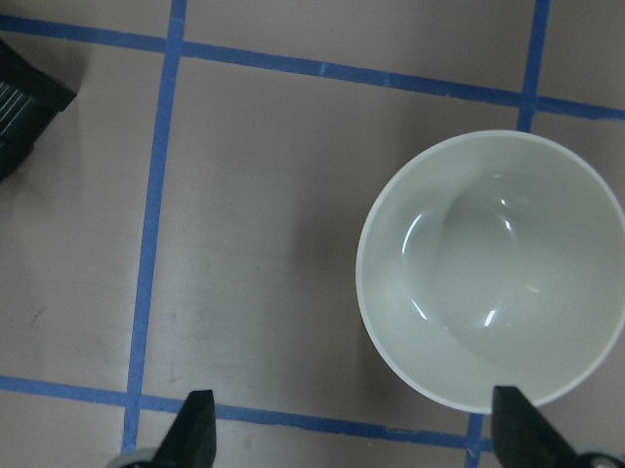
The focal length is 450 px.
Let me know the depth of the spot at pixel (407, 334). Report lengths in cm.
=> 27.9 cm.
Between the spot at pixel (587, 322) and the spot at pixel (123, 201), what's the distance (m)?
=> 0.295 m.
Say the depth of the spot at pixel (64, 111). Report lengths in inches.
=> 11.6 in.
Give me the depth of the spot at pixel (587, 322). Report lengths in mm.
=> 259 mm.
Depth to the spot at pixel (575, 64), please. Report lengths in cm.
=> 29.8 cm.
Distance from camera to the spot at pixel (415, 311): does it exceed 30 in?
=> No.
